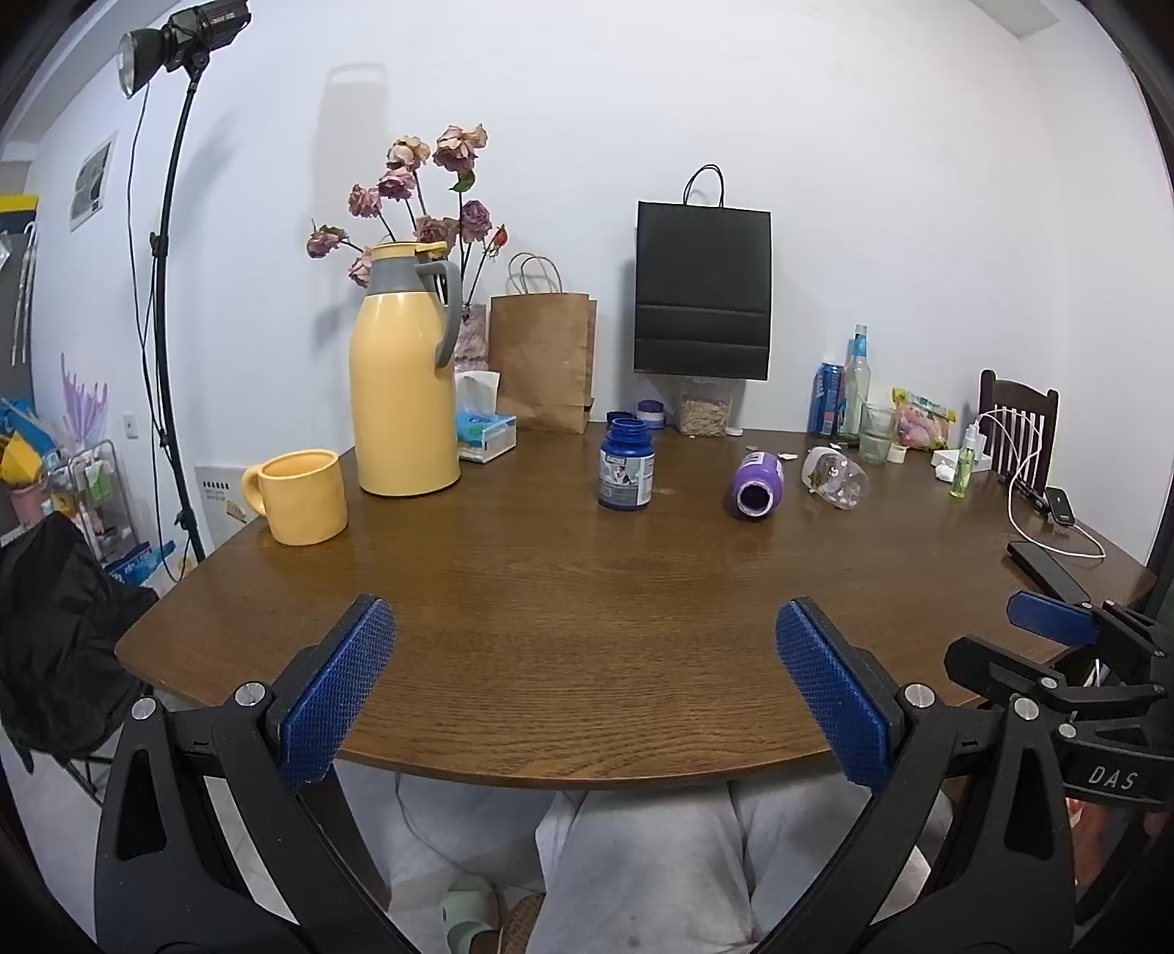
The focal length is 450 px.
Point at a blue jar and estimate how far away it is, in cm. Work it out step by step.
Position in the image: (626, 464)
Edges: (598, 459), (654, 463)
Size in pixels = √((654 − 598)² + (463 − 459)²) = 56 px
Actual size ≈ 6.3 cm
Depth = focal length × actual size / size in pixels = 450 × 6.3 / 56 = 50.6 cm
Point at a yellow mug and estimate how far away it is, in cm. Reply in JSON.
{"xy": [301, 497], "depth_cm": 38.3}
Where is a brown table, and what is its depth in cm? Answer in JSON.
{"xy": [588, 588], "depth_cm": 37.0}
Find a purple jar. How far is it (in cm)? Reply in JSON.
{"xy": [759, 486], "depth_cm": 49.5}
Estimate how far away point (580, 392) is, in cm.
83.3
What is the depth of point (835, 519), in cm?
51.0
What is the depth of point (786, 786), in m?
0.295
